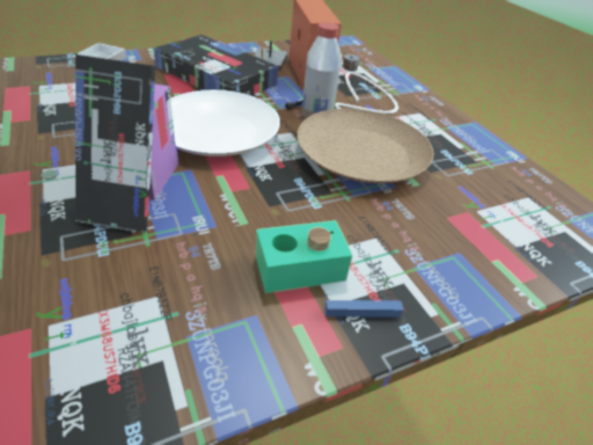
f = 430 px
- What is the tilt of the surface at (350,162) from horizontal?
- About 0°
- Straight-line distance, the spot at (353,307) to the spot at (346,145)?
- About 12.0 inches
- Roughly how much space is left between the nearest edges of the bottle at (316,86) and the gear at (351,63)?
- About 7.2 inches
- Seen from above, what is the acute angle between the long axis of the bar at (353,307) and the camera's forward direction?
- About 82°
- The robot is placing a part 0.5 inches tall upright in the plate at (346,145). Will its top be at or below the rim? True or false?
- True
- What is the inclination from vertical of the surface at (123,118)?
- About 25°
